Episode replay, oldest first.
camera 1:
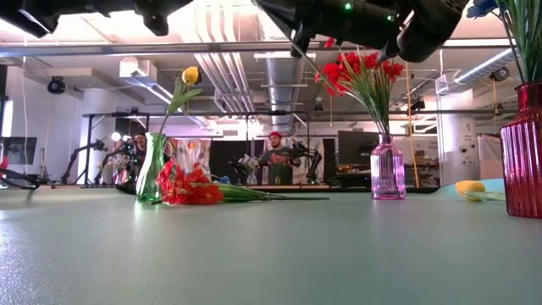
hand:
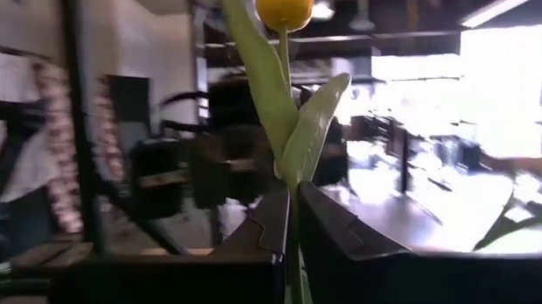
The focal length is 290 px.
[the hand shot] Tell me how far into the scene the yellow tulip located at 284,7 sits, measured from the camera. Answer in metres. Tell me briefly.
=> Close to 0.14 m.
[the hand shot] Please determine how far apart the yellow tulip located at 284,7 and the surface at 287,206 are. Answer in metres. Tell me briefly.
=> Around 0.10 m.
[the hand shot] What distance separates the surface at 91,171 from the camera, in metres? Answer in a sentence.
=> The surface at 91,171 sits about 0.51 m away.
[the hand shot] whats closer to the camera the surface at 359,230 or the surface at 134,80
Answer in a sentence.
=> That would be the surface at 359,230.
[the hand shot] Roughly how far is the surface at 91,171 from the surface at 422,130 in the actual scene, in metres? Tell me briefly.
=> Just about 4.44 m.
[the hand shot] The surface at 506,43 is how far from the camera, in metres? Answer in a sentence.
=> The camera is 3.84 m from the surface at 506,43.
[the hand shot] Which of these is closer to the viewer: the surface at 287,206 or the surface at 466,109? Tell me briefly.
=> The surface at 287,206, I think.
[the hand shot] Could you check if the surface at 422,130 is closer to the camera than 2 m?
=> no
